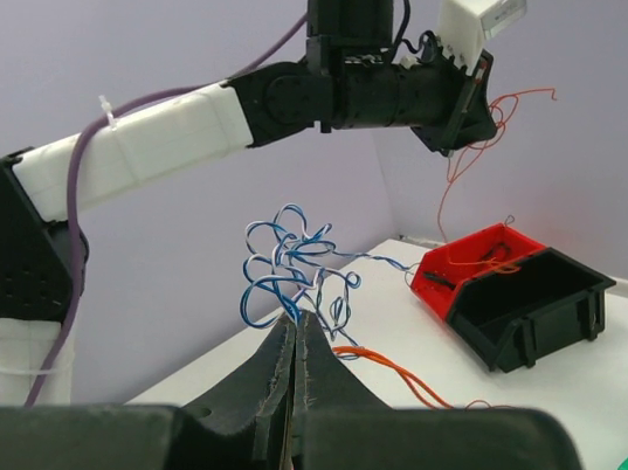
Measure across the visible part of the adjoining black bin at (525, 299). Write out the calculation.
Actual size ≈ 18.8 cm
Edges: (463, 339), (608, 278)
Size in the image = √((608 - 463)² + (339 - 278)²) = 157 px
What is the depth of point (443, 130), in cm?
43.9
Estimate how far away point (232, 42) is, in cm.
77.3
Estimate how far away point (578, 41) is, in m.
0.563
